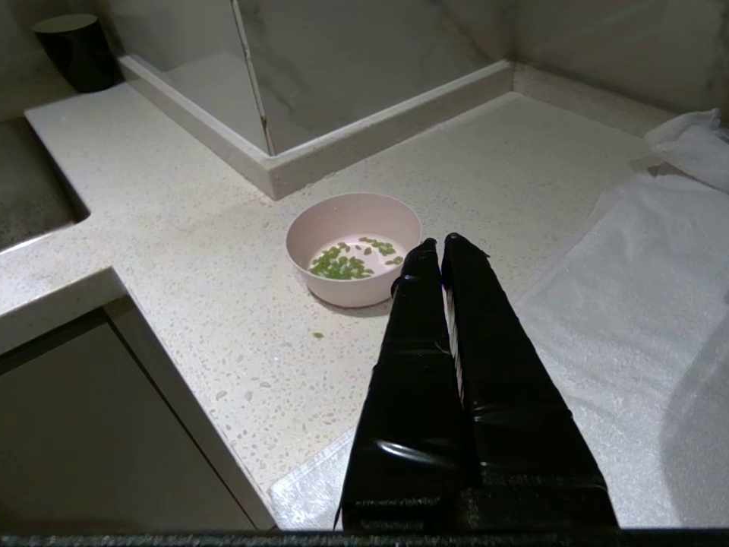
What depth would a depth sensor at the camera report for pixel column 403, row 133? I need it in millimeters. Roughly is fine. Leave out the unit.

635

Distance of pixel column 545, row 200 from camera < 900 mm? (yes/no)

Yes.

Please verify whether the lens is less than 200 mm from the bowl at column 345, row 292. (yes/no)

No.

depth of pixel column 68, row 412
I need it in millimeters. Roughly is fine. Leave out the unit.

582

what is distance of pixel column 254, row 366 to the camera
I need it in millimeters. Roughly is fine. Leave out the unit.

395

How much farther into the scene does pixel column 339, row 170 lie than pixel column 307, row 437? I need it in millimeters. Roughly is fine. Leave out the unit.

255

